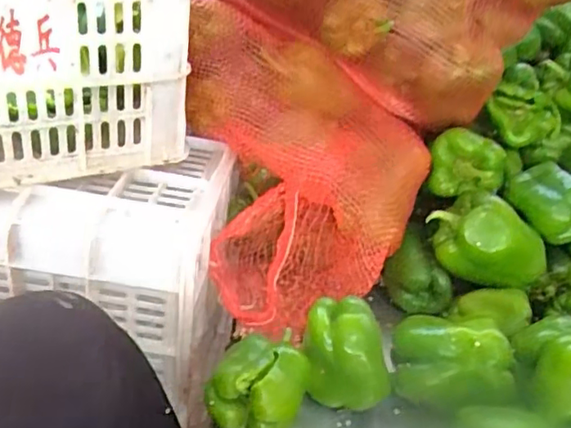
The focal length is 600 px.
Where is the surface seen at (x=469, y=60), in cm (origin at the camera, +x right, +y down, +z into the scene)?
(21.5, -18.1, 70.6)

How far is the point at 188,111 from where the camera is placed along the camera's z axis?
2.243ft

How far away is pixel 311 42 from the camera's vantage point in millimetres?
722

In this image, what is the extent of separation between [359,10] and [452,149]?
0.626 feet

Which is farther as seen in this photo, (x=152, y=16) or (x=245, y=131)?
(x=245, y=131)

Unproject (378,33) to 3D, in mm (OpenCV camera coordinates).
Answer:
(108, -210, 703)

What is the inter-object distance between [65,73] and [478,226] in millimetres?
437

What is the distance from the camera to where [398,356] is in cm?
56.6

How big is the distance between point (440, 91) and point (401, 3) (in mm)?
112

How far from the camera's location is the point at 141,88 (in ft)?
1.893

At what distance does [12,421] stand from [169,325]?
7.46 inches

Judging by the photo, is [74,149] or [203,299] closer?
[74,149]

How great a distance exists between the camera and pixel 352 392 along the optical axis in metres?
0.536

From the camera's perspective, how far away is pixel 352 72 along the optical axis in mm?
751

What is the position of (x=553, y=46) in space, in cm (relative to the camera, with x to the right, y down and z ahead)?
(43.4, -27.2, 97.6)

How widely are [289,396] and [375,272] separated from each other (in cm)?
16.5

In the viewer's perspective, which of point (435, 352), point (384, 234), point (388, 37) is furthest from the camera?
point (388, 37)

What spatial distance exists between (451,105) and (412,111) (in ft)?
0.157

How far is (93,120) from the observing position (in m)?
0.574

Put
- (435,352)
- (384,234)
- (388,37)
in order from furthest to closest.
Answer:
(388,37) → (384,234) → (435,352)

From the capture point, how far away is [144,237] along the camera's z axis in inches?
22.27

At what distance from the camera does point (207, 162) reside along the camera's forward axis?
67.9 cm

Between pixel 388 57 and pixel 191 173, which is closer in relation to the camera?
pixel 191 173
